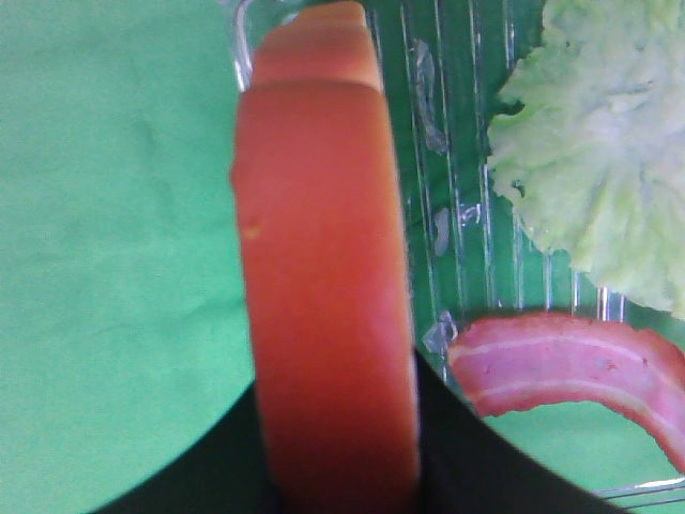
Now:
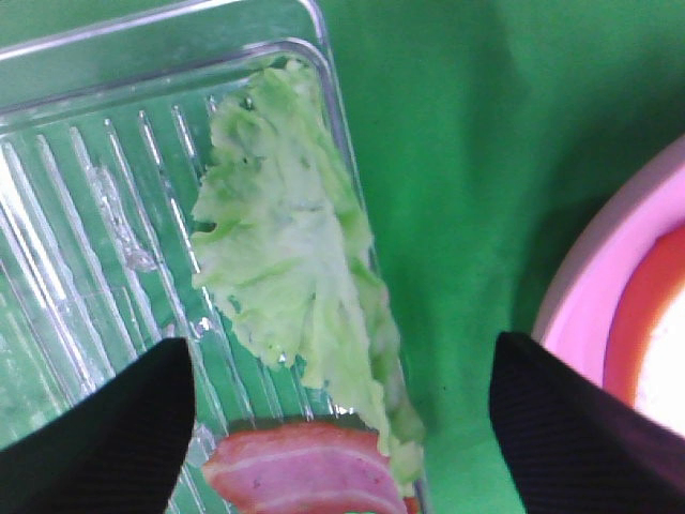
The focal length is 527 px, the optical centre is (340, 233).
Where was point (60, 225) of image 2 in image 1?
hidden
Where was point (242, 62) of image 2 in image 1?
out of view
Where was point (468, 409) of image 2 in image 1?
out of view
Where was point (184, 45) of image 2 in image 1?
out of view
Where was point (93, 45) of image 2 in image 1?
out of view
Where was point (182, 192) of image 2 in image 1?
[491, 74]
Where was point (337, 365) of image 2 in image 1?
[617, 249]
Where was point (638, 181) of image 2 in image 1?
out of view
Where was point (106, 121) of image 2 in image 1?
out of view
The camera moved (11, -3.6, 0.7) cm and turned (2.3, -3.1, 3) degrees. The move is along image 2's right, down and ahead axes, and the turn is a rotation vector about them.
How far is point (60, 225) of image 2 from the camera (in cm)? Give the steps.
In image 1: hidden, so can't triangulate
Depth ≈ 17.8 cm
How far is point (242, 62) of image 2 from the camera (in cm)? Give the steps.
In image 1: out of view, so can't triangulate
Depth ≈ 15.7 cm
